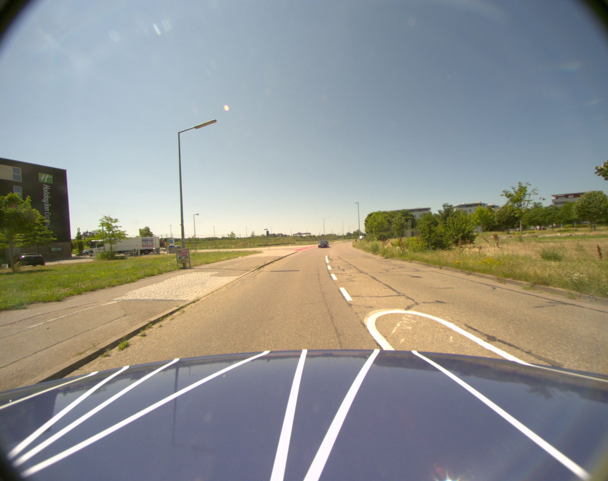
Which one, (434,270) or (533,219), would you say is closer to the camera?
(434,270)

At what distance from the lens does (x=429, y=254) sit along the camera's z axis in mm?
13936

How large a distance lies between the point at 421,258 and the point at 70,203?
57.6 m

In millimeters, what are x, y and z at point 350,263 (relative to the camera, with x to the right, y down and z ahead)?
(3057, 1392, 14304)

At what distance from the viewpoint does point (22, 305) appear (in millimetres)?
5404

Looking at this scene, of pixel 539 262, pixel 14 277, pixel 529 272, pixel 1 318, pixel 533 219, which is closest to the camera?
pixel 1 318

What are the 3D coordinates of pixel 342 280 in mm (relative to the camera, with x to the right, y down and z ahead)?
(1529, 1531, 8708)

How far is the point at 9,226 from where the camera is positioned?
1598cm

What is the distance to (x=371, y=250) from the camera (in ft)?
73.1

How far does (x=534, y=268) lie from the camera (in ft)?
25.5

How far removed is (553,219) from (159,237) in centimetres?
9686

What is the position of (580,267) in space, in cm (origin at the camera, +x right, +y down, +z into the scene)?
(883, 78, 685)

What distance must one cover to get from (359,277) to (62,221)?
2158 inches

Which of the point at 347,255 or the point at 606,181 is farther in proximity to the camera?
the point at 347,255

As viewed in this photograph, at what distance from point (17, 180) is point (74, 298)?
5282cm

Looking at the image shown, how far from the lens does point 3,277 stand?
13338 millimetres

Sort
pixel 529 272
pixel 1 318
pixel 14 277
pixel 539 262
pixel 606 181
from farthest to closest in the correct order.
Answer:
pixel 14 277, pixel 606 181, pixel 539 262, pixel 529 272, pixel 1 318

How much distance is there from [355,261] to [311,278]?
6.80 metres

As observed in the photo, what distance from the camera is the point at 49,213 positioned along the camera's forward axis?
37084 millimetres

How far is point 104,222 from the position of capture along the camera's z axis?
91.0 ft

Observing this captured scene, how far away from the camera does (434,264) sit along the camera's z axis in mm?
10915

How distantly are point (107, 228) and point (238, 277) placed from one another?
28.9m
